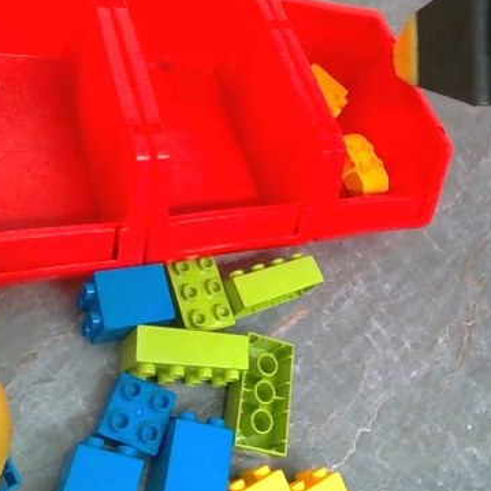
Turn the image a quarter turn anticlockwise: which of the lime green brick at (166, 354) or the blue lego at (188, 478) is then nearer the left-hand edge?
The lime green brick
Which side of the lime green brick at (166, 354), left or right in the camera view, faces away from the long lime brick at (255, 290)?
Left
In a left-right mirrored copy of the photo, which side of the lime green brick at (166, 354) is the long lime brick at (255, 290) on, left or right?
Left
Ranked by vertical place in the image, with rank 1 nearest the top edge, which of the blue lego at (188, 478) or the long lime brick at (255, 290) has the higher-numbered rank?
The blue lego
